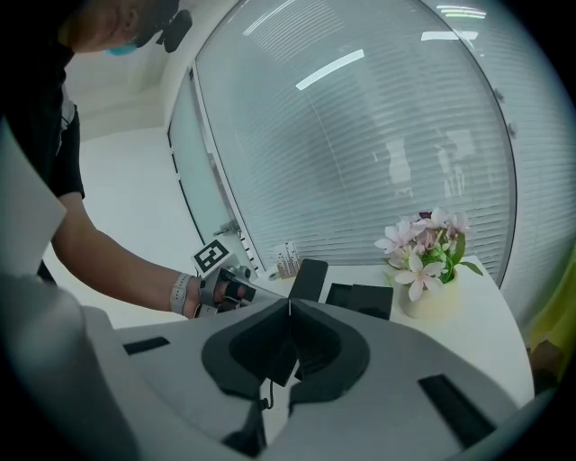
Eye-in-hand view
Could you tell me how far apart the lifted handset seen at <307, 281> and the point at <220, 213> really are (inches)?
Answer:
30.7
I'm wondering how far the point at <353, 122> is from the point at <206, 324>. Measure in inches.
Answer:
19.4
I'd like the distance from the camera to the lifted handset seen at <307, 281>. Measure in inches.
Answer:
8.2
